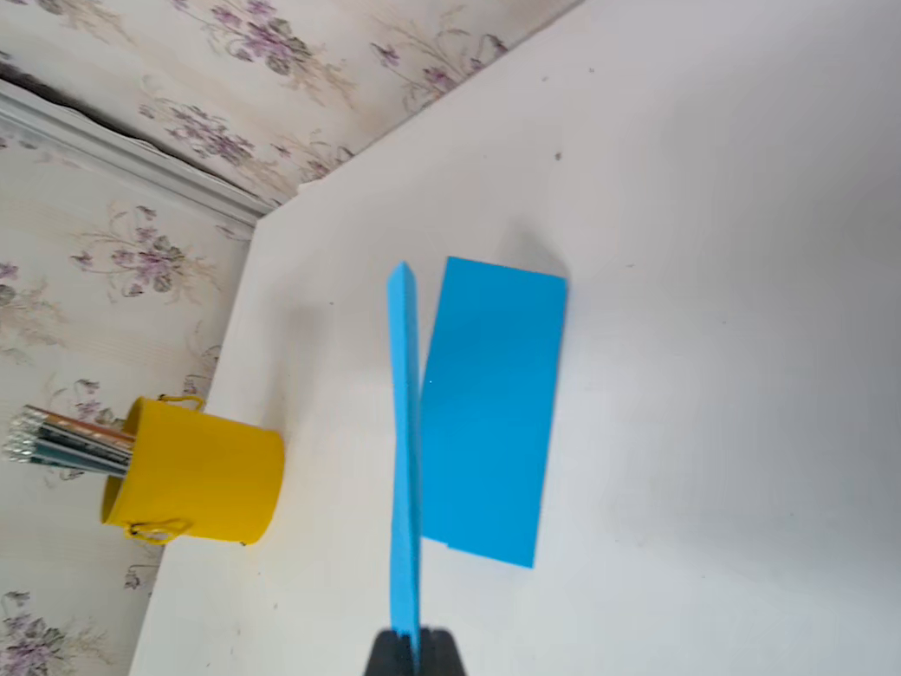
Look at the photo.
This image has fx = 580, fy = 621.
Q1. Would a 83 millimetres slot accommodate the yellow pencil cup @ (203, 481) widthwise?
A1. No.

Q2. The yellow pencil cup @ (203, 481) and the blue paper @ (497, 334): which of them is farther from the lens?
A2. The yellow pencil cup.

